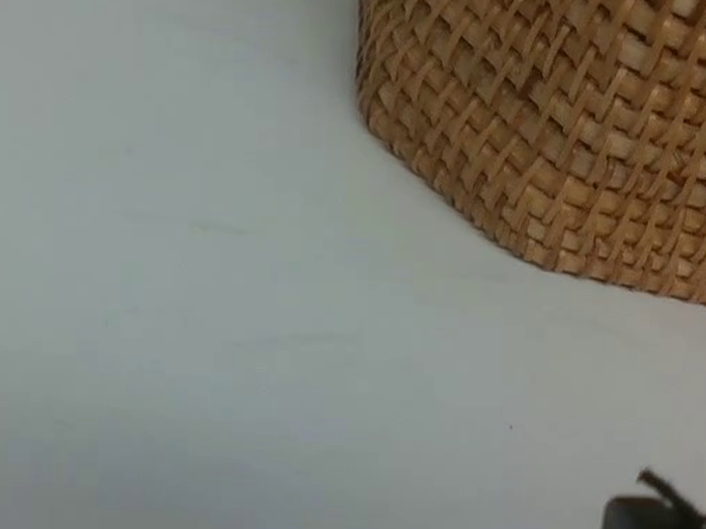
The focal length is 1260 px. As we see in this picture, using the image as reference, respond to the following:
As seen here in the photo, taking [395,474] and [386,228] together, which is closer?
[395,474]

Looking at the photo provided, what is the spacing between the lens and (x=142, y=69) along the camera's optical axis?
0.319 metres

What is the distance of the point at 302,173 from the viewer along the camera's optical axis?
0.310 m

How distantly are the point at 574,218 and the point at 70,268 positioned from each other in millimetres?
118

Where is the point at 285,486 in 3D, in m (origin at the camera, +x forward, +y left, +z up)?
(0.245, 0.013, -0.043)

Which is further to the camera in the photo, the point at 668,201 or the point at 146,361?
the point at 668,201

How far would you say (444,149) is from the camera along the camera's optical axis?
1.023ft

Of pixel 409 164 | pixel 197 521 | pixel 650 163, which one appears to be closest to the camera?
pixel 197 521

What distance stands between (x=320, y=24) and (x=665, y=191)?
4.51 inches

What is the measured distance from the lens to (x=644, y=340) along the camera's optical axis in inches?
12.14

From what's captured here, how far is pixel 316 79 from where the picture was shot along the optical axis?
0.339 meters

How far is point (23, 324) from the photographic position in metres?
0.251

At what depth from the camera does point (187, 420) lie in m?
0.248

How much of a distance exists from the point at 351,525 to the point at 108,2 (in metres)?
0.162

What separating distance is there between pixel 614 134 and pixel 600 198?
1.9 centimetres

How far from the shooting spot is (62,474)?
230mm

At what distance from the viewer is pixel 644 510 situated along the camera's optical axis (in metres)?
0.111

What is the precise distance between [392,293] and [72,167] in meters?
0.079

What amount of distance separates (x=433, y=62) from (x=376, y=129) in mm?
28

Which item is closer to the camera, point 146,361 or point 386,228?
point 146,361

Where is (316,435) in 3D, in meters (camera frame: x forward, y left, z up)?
(0.255, 0.007, -0.035)

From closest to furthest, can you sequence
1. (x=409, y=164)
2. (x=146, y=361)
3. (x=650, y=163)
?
(x=146, y=361) < (x=650, y=163) < (x=409, y=164)

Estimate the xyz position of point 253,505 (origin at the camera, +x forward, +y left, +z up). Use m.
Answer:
(0.240, 0.019, -0.046)
